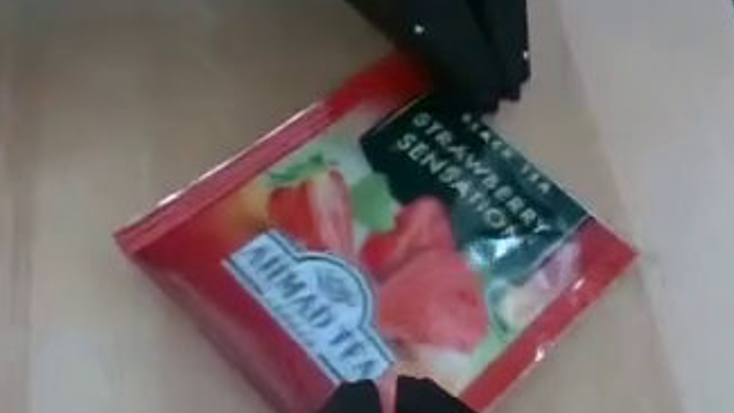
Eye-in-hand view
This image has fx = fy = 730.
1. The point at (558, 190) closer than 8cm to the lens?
no
